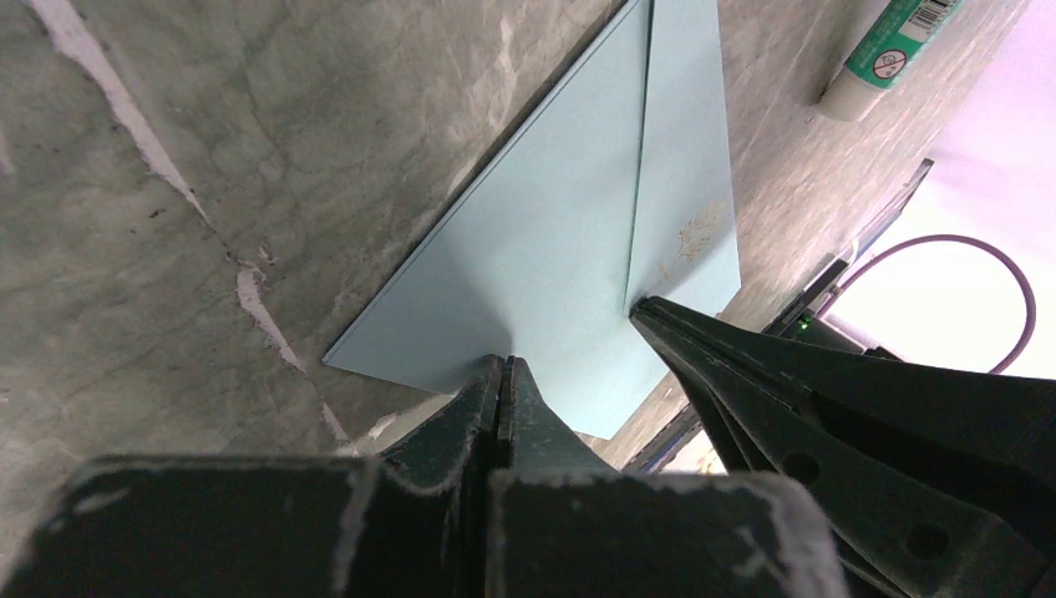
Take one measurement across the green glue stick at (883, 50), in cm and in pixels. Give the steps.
Physical span ~ 1.7 cm
Endpoints: (866, 36), (904, 68)
Span in the image = sqrt((904 - 866)**2 + (68 - 36)**2) = 50 px
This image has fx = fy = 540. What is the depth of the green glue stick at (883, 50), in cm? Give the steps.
Depth = focal length * physical span / span in the image = 540 * 1.7 / 50 = 18.4 cm
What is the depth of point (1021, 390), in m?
0.11
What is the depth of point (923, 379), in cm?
13.2
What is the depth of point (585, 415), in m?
0.24
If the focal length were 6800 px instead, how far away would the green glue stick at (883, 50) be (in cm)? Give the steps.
Depth = focal length * physical span / span in the image = 6800 * 1.7 / 50 = 231.2 cm
